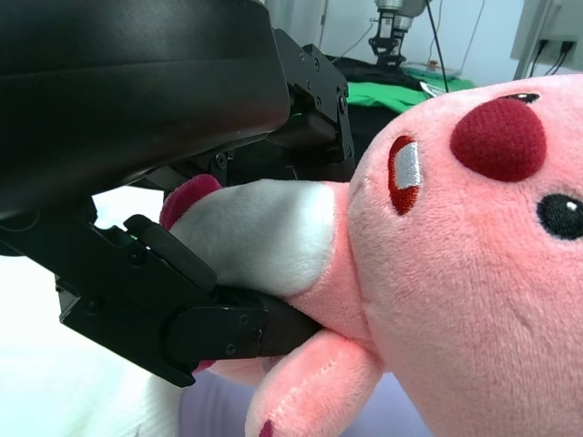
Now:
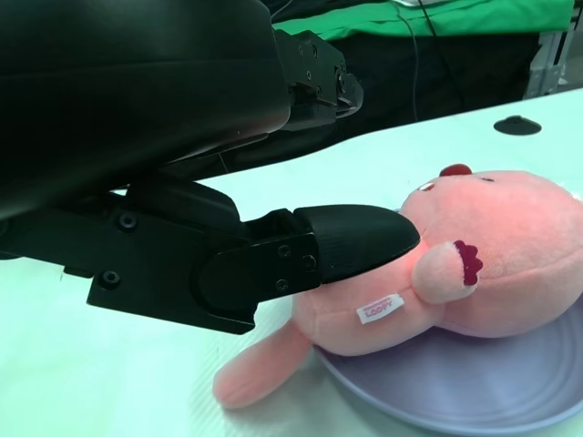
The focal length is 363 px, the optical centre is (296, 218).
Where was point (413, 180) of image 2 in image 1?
hidden
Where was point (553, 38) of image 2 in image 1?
hidden
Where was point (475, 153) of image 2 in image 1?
hidden
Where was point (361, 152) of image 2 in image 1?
hidden
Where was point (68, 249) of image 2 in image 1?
on the gripper
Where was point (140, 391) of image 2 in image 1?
out of view
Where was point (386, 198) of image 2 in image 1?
hidden
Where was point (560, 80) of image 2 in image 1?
hidden
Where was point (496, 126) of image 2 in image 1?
hidden
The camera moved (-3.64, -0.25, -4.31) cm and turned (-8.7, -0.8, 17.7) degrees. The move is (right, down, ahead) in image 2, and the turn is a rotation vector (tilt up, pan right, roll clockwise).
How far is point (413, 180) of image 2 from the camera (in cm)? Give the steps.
In image 1: hidden, so can't triangulate
Estimated depth: about 45.5 cm
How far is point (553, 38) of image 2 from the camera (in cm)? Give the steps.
In image 1: hidden, so can't triangulate
Estimated depth: about 82.3 cm
